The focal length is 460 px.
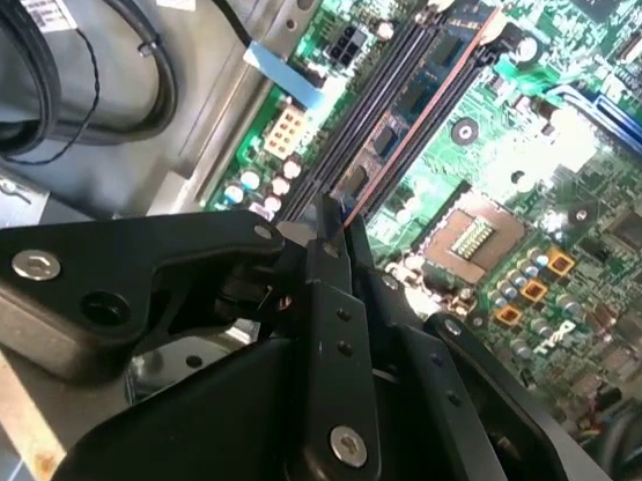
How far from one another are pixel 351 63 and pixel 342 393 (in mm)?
142

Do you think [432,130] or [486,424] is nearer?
[486,424]

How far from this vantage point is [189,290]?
9.7 cm

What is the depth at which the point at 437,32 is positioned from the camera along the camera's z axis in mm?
173

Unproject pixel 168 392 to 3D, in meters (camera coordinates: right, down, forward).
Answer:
(-0.023, 0.023, 0.068)

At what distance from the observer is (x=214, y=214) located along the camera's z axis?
10.8 centimetres

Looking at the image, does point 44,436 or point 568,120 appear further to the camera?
point 568,120

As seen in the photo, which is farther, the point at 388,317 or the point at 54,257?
the point at 388,317

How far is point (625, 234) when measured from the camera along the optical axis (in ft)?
0.740

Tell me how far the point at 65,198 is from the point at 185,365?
11.5 cm

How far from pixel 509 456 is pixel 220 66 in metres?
0.178

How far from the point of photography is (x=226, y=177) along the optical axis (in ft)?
0.670

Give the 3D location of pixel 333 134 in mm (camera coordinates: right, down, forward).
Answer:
(5, -44, 192)

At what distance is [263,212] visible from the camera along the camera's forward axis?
206mm

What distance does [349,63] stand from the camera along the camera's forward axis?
0.174 metres

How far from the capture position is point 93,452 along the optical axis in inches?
2.11

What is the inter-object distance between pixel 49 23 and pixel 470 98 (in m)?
0.174

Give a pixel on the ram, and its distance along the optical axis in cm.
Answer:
(414, 98), 18.6 cm
